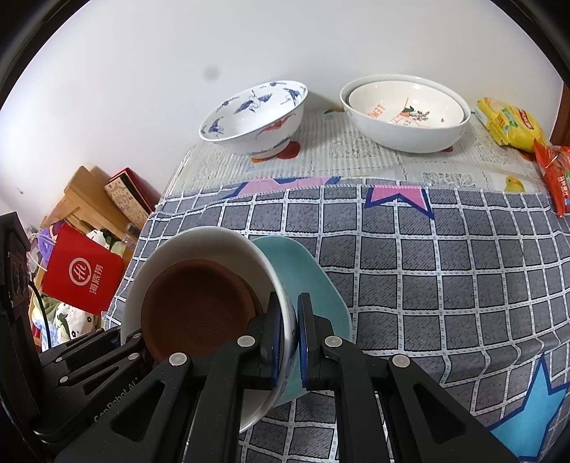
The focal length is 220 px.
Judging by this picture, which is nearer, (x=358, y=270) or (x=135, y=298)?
(x=135, y=298)

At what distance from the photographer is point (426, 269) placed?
7.12 inches

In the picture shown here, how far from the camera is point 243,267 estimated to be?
135 mm

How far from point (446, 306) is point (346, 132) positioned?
28.9 cm

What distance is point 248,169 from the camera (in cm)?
33.3

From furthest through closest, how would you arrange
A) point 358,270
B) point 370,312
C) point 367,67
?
point 367,67 → point 358,270 → point 370,312

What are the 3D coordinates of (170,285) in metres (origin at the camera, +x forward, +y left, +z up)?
(0.119, 0.073, -0.026)

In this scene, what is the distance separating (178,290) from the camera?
12.1 cm

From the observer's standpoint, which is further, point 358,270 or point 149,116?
point 149,116

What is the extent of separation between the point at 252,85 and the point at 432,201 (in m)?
0.367

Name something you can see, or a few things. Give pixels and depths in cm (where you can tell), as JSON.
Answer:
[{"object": "teal plate", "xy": [313, 284], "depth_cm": 18.0}, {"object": "table", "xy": [462, 284], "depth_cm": 16.1}, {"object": "red box", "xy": [84, 271]}]

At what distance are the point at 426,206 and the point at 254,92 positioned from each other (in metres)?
0.346

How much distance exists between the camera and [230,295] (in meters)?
0.119

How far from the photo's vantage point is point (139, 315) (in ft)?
0.407

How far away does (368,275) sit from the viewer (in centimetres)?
19.6

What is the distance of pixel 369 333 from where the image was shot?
166 mm

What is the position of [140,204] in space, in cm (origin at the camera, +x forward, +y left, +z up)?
(59.9, 49.1, 12.6)

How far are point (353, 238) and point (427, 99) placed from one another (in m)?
0.292
